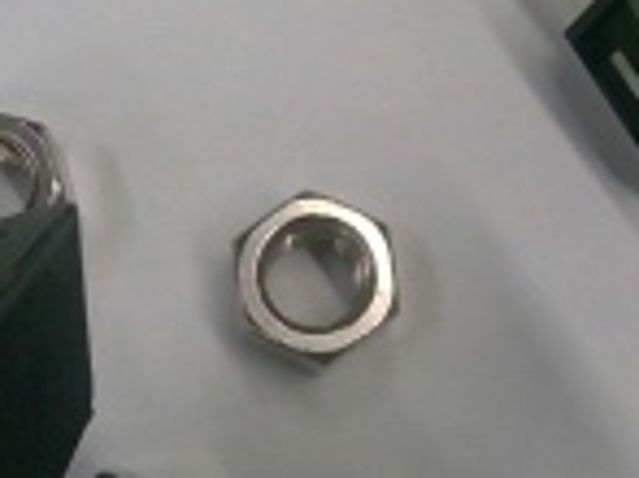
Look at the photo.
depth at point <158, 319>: 13cm
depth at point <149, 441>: 13cm
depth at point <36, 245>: 9cm
